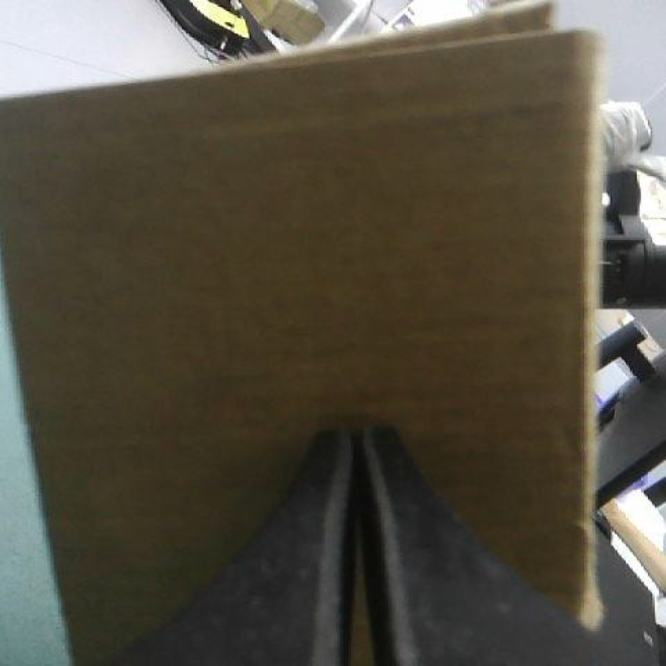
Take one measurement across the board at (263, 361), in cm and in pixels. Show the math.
Actual span ≈ 10.4 cm
Opposite edges: (24, 402), (596, 306)
Span in pixels = √((596 - 24)² + (402 - 306)²) = 580 px
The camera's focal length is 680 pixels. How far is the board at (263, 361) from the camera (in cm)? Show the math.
Depth = focal length · actual span / span in pixels = 680 · 10.4 / 580 = 12.2 cm
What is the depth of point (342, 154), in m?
0.11
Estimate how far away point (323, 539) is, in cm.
8.2
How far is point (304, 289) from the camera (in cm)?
11.5
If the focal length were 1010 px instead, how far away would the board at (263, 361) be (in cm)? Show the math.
Depth = focal length · actual span / span in pixels = 1010 · 10.4 / 580 = 18.1 cm
